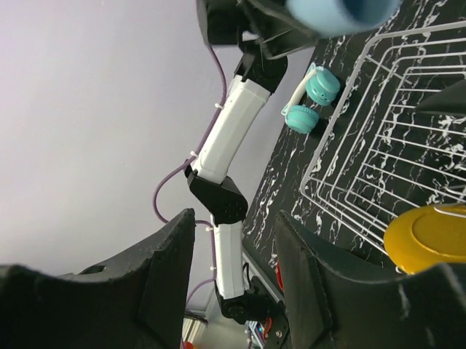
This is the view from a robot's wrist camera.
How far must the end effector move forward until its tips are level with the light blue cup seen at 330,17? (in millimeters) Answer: 206
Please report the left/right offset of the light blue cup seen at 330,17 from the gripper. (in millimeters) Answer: 92 right
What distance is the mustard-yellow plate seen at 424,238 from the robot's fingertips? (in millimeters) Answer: 295
